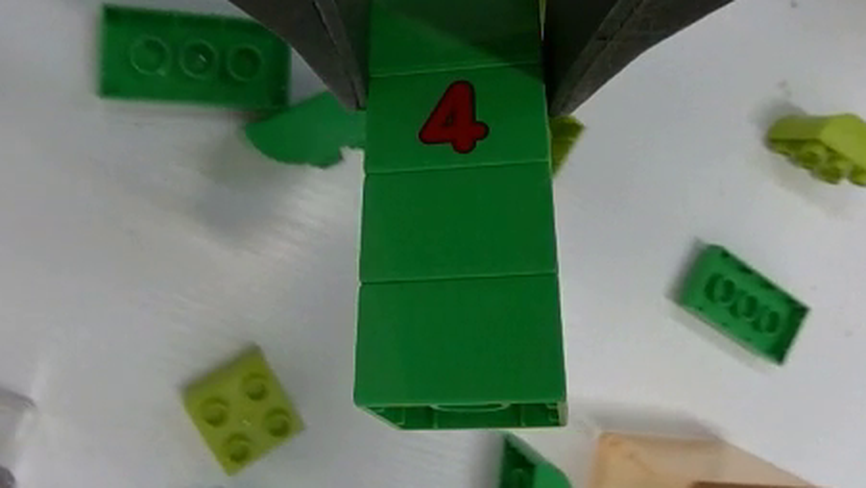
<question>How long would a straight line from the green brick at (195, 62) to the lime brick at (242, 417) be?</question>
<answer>Around 12.6 centimeters.</answer>
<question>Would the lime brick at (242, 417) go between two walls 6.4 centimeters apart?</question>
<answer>Yep.</answer>
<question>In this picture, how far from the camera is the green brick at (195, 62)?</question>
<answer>Around 26.1 centimeters.</answer>
